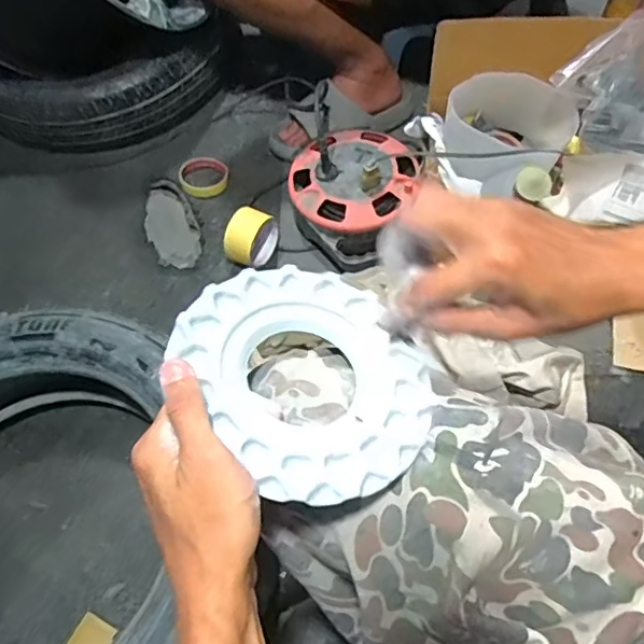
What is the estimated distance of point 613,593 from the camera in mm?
369

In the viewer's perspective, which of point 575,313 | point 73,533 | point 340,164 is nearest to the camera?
point 575,313

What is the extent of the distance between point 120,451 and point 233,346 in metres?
0.518

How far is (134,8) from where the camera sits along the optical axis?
91.4cm

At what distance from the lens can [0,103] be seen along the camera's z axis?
106.3 centimetres

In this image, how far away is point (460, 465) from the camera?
14.49 inches

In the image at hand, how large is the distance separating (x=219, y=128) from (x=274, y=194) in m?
0.209

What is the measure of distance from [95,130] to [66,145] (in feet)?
0.227

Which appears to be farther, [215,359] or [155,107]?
[155,107]

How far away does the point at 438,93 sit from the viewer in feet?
2.977

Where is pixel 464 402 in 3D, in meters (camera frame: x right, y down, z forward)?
(0.096, 0.054, 0.403)

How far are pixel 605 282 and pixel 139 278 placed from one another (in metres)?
0.765

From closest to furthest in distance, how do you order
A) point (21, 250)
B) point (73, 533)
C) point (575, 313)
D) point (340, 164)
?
point (575, 313)
point (73, 533)
point (340, 164)
point (21, 250)

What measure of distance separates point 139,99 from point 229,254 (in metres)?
0.345

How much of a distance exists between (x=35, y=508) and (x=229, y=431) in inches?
23.00

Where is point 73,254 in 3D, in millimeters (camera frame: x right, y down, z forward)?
(-424, -115, 1027)

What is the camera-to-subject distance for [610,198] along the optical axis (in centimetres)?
80.0

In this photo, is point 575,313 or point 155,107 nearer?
point 575,313

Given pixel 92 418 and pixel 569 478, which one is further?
pixel 92 418

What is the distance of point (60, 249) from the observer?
1050 mm

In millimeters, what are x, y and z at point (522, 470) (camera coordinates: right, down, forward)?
(124, 92, 372)

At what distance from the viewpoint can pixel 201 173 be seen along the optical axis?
3.481 feet

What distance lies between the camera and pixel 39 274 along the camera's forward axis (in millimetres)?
1019
